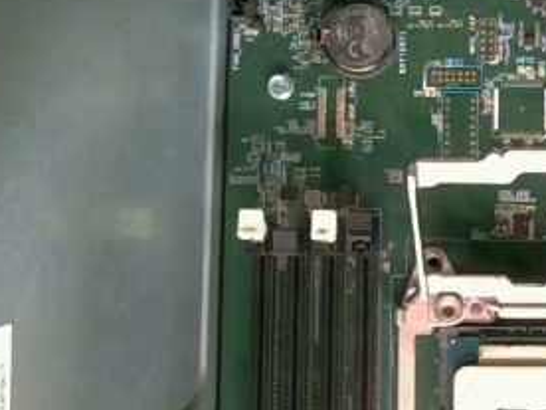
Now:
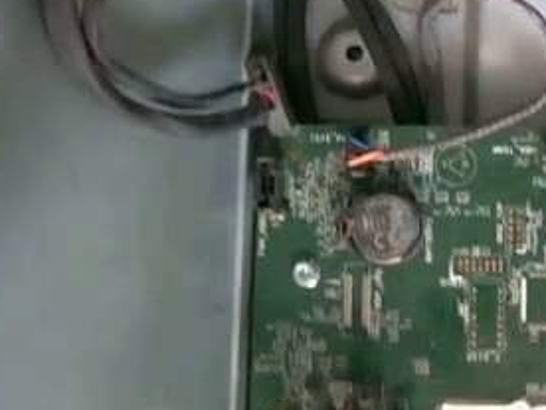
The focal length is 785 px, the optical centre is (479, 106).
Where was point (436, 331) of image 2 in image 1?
[410, 141]
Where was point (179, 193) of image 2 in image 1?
out of view
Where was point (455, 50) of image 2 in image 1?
out of view
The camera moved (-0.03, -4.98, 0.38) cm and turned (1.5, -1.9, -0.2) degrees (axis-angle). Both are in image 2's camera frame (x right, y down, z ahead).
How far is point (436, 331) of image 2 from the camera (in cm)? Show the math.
In image 1: (410, 141)
Lens distortion: small
With the camera's turn undone = (410, 141) rotated by (-1.5, 1.9, 0.2) degrees = (436, 161)
Disparity in y = 161 - 331 = -170 px
Pixels from centre = 161 - 106 = 55 px
Depth = (focal length * move down - pixels from centre * move ahead) / disparity = (785 * (-4.98) - 55 * 0.38) / (-170) = (-3909.3 - 20.9) / (-170) = -3930.2 / (-170) = 23.1 cm
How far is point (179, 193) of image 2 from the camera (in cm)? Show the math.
In image 1: out of view, so can't triangulate
Depth by eye: about 19.0 cm
